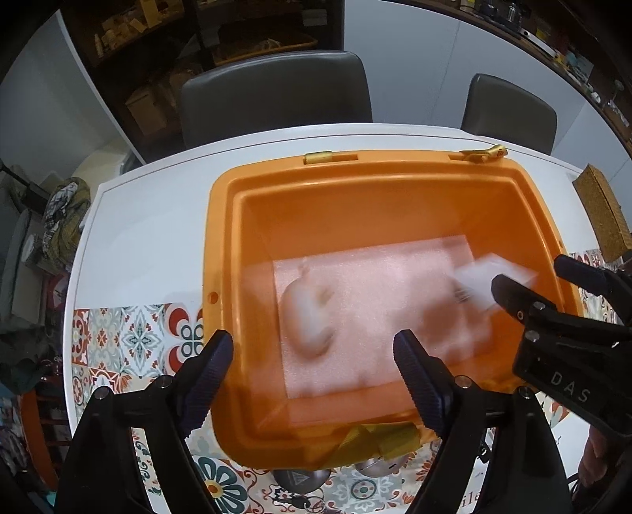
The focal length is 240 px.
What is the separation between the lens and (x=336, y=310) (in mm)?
258

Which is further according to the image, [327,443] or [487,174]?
[487,174]

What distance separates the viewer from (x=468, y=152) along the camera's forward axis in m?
0.159

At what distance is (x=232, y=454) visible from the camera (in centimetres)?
9.6

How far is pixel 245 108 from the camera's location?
1.247ft

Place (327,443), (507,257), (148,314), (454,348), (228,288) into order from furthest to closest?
(148,314), (454,348), (507,257), (228,288), (327,443)

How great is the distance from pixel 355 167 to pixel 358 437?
168 mm

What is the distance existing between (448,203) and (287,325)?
20.3 cm

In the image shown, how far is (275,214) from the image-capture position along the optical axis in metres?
0.195

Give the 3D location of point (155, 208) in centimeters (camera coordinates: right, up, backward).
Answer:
(-26.6, 10.2, -33.8)

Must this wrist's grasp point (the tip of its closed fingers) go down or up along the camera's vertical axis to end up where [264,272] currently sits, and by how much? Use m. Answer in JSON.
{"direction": "up", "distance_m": 0.032}

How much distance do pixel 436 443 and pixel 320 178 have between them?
1.005 ft

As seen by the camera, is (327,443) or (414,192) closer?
(327,443)

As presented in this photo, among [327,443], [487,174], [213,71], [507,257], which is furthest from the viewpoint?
[213,71]

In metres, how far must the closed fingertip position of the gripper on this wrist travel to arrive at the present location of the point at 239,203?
0.104

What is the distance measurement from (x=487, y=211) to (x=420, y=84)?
2.388 feet

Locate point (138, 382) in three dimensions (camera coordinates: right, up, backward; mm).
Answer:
(-236, -153, -239)

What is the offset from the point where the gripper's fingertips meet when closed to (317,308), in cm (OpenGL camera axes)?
(0.4, -0.3, -10.0)

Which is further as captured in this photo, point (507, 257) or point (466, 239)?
point (466, 239)

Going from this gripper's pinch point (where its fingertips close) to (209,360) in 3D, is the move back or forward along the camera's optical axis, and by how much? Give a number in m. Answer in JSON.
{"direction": "back", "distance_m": 0.042}

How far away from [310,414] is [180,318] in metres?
0.193

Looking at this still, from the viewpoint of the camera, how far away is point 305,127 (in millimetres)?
382

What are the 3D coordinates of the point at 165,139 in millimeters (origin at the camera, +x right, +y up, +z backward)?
(-626, 550, -784)

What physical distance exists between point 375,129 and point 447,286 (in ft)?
0.991

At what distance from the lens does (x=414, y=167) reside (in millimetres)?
165

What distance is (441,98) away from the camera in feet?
2.188

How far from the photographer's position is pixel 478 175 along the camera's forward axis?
172 millimetres
